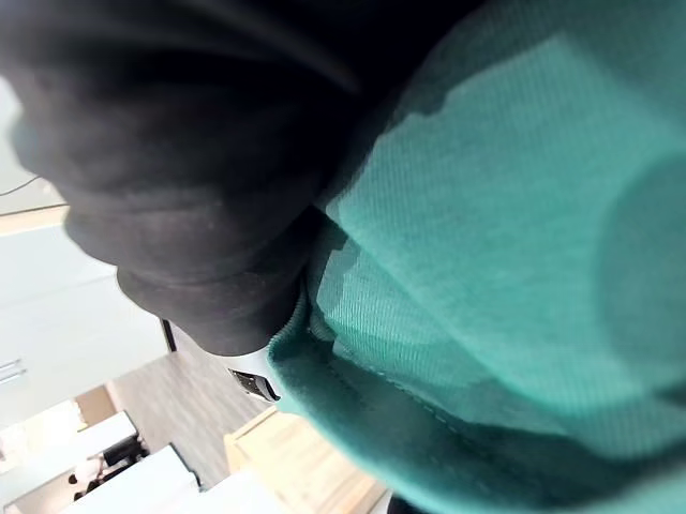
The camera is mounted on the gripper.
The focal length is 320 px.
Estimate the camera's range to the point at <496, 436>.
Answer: 2.7 inches.
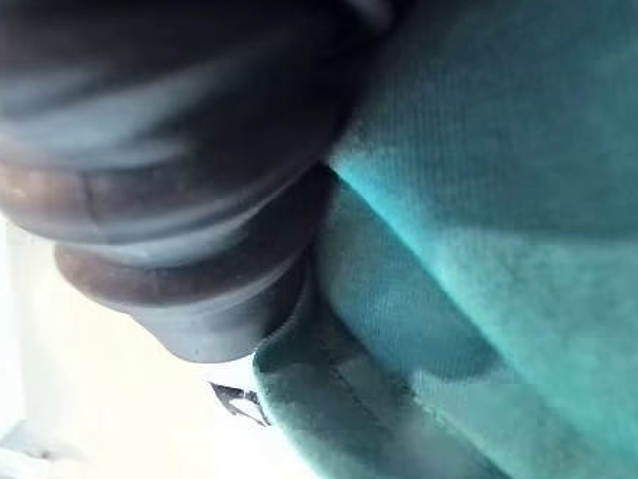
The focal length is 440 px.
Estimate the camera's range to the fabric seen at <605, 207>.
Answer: 1.9 inches.
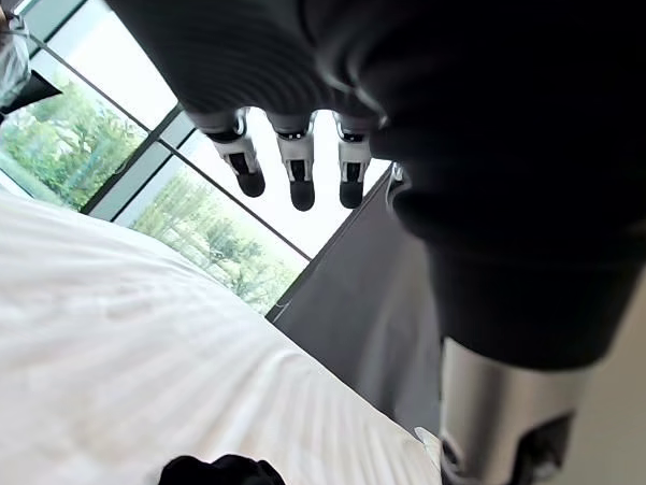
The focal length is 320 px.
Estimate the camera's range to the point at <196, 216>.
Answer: 89.6 inches.
